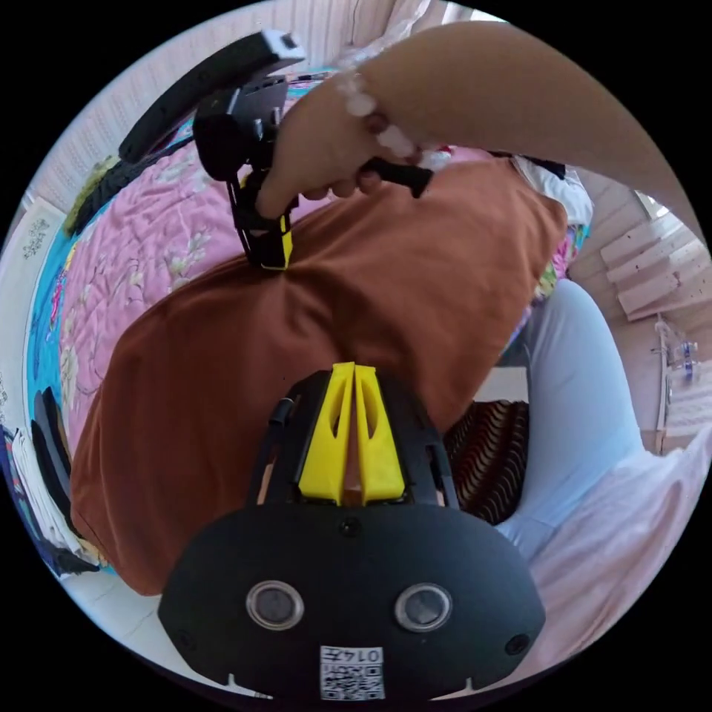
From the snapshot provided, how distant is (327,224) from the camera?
20.4 cm

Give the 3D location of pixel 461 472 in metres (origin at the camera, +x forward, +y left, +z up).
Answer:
(0.340, -0.198, -0.212)

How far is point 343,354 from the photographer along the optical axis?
17.9 cm

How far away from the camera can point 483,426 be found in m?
0.355

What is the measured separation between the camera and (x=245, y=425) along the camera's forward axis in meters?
0.157

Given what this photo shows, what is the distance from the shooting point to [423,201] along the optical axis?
216 mm

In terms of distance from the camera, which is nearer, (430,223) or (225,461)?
(225,461)

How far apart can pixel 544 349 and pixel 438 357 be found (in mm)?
254

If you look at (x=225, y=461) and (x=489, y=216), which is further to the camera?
(x=489, y=216)

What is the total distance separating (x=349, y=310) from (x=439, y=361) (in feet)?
0.308

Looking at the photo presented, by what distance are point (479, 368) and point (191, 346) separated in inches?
11.09

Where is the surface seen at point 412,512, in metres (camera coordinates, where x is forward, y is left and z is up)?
(0.048, -0.015, -0.042)

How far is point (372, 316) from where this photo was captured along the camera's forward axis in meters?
0.184

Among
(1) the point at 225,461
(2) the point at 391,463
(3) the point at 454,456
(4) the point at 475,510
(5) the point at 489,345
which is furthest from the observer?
(3) the point at 454,456

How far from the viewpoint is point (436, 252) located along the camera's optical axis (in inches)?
7.82

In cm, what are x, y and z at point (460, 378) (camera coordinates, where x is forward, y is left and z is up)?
(18.1, -9.5, -1.5)

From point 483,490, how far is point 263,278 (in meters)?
0.432

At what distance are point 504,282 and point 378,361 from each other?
0.188 m

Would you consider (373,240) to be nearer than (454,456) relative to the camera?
Yes

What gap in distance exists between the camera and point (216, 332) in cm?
16.8

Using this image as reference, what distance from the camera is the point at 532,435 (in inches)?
9.25

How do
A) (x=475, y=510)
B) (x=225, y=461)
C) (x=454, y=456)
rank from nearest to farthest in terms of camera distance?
(x=225, y=461) → (x=475, y=510) → (x=454, y=456)

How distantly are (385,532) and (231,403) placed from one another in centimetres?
16.5
